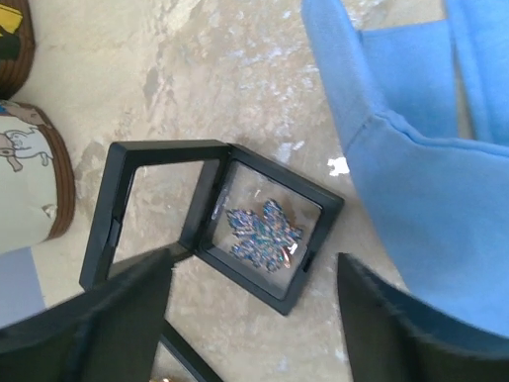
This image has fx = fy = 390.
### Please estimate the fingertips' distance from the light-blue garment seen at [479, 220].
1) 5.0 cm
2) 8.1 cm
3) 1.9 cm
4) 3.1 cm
2

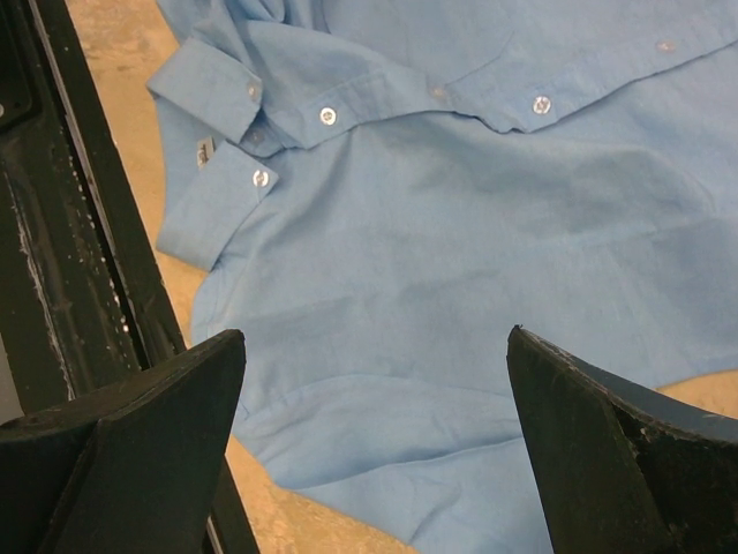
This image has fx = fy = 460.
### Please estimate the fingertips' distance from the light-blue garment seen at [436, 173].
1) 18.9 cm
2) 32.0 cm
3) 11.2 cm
1

